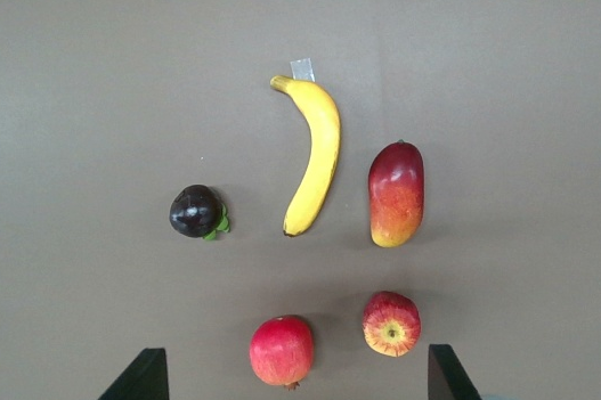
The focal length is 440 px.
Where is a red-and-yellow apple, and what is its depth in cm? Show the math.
Pixel: (390, 323)
Edges: (391, 292), (391, 356)
Apparent size = 356 - 292 = 64 px
Physical size ≈ 7.1 cm
Depth = focal length × physical size / apparent size = 440 × 7.1 / 64 = 48.8 cm
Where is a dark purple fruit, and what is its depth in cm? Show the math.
Pixel: (197, 211)
Edges: (185, 235), (209, 188)
Apparent size = √((209 - 185)² + (235 - 188)²) = 53 px
Physical size ≈ 6.1 cm
Depth = focal length × physical size / apparent size = 440 × 6.1 / 53 = 50.6 cm
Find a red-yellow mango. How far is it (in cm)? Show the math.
Pixel: (396, 193)
Edges: (396, 143), (396, 245)
Apparent size = 245 - 143 = 102 px
Physical size ≈ 11.5 cm
Depth = focal length × physical size / apparent size = 440 × 11.5 / 102 = 49.6 cm
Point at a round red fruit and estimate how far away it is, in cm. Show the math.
Pixel: (282, 350)
Edges: (281, 317), (281, 385)
Apparent size = 385 - 317 = 68 px
Physical size ≈ 7.7 cm
Depth = focal length × physical size / apparent size = 440 × 7.7 / 68 = 49.8 cm
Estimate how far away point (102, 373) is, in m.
0.595
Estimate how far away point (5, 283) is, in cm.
58.8
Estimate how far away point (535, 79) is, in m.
0.509
